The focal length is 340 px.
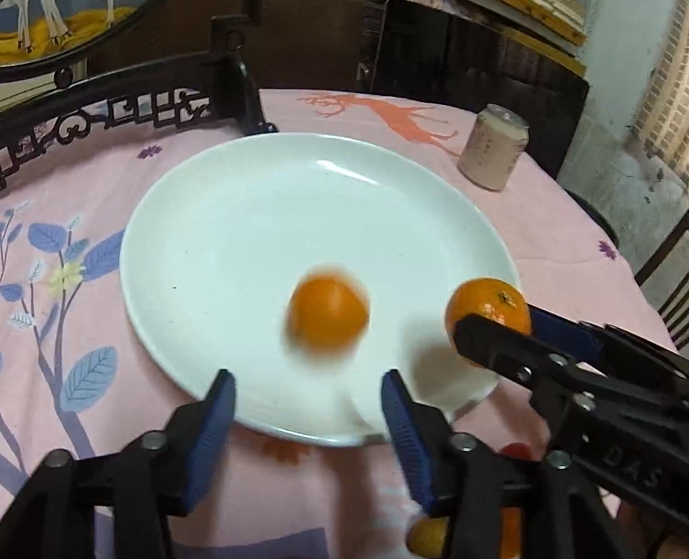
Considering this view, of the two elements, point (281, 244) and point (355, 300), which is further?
point (281, 244)

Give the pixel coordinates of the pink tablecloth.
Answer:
(2,381)

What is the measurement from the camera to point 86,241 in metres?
0.194

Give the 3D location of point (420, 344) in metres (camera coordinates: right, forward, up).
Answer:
(0.046, 0.199, -0.039)

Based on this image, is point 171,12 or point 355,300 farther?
point 171,12

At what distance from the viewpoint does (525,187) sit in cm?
40.0

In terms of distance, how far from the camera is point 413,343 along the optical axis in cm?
19.8

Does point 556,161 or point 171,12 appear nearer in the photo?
point 171,12

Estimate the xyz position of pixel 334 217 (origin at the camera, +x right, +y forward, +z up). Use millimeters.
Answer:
(-7, 260, 48)

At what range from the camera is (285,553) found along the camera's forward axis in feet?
0.370

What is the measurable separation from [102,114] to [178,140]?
9.0 cm

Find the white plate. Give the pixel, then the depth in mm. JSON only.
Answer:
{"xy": [218, 246], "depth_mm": 213}

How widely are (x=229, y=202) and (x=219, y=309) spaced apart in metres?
0.096

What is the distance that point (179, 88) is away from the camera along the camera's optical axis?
0.279 meters

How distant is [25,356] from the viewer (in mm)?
131

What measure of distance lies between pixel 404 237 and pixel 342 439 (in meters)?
0.175

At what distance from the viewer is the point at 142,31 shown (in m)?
0.649

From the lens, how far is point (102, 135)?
0.289m

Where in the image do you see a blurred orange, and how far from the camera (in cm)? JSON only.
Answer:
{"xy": [327, 316], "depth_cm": 16.2}

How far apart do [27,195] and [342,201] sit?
11.85 inches
